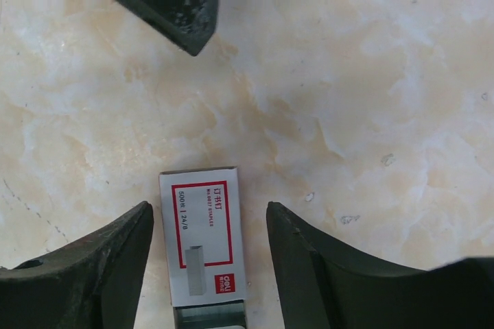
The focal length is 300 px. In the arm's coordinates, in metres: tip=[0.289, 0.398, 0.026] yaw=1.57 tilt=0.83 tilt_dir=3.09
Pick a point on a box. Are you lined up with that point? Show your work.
Box: pixel (200, 192)
Spot straight below the gripper: (211, 207)
Error right in the image ~ -0.006 m
Error up in the image ~ 0.008 m
Image right, in the arm's axes = (cos(yaw), sin(yaw)) = (cos(1.57), sin(1.57)) = (0.001, 1.000)
Image up, in the arm's axes = (-sin(yaw), cos(yaw)) = (-1.000, 0.001)
Move = error right * image right + error up * image up = -0.006 * (0.001, 1.000) + 0.008 * (-1.000, 0.001) = (-0.008, -0.006) m
New position = tip + move = (0.289, 0.398) + (-0.008, -0.006) = (0.281, 0.392) m
Distance to move = sqrt((-0.008)**2 + (-0.006)**2) = 0.010 m
Lined up (within 0.02 m)? 0.010 < 0.02, so yes
